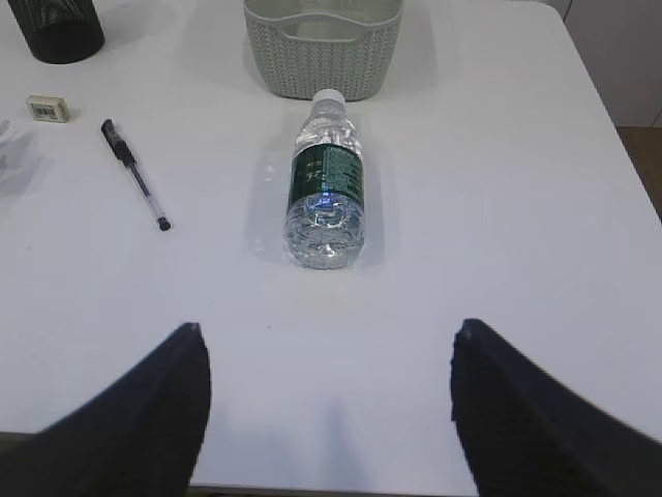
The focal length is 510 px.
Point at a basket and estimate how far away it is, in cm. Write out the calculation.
Pixel: (323, 51)
Endpoints: (251, 50), (394, 50)
Size in pixels = 394 − 251 = 143 px
Physical size ≈ 13.8 cm
Distance from the camera = focal length × physical size / size in pixels = 510 × 13.8 / 143 = 49.2 cm
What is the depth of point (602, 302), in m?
0.388
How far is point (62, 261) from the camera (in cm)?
40.0
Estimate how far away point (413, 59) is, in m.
0.582
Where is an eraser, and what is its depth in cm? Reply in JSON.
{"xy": [49, 108], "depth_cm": 48.8}
